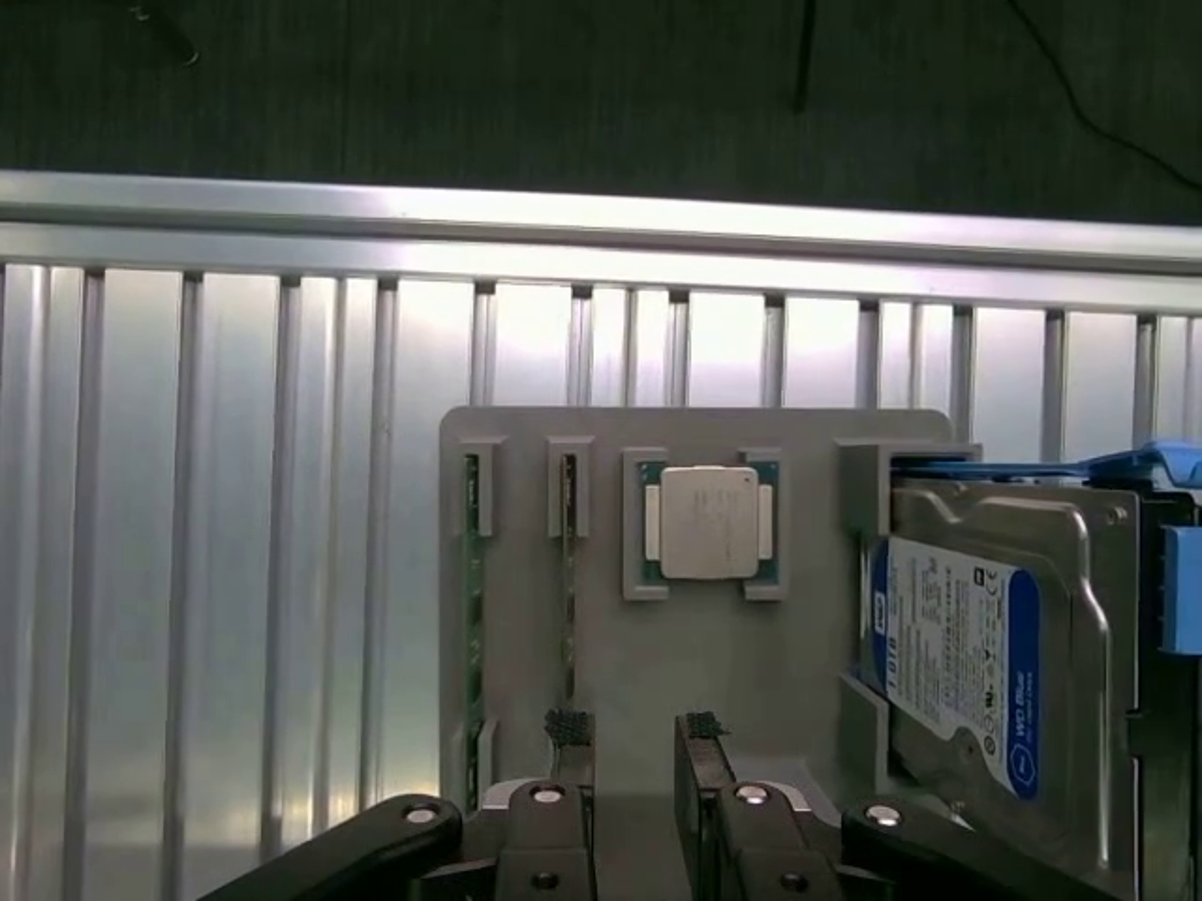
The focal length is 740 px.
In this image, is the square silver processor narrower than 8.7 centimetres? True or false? true
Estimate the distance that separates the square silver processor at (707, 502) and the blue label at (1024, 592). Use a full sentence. The distance separating the square silver processor at (707, 502) and the blue label at (1024, 592) is roughly 11.9 centimetres.
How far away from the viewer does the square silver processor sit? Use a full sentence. Along the camera's viewing axis, the square silver processor is 28.3 centimetres out.
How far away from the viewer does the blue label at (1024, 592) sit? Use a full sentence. The blue label at (1024, 592) lies at roughly 18.6 centimetres from the camera.
